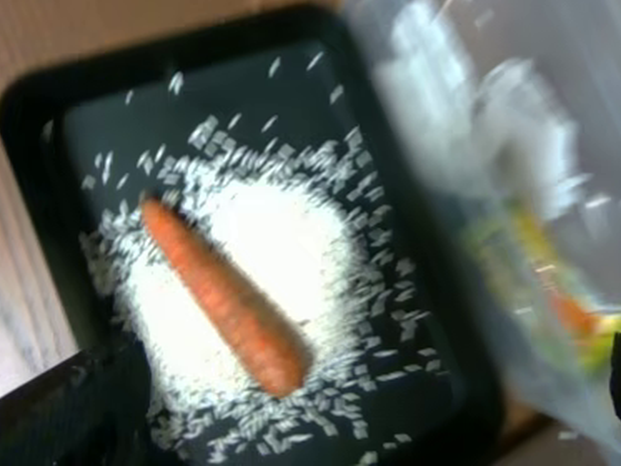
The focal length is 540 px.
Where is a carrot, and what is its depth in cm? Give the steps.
Pixel: (255, 330)
Edge pixels: (162, 204), (297, 387)
Apparent span = √((297 − 162)² + (387 − 204)²) = 227 px
Actual span ≈ 12.1 cm
Depth = focal length × actual span / apparent span = 540 × 12.1 / 227 = 28.8 cm
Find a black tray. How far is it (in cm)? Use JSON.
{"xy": [74, 115], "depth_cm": 29.6}
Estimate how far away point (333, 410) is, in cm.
30.8
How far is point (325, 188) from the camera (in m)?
0.331
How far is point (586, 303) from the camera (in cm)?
35.8
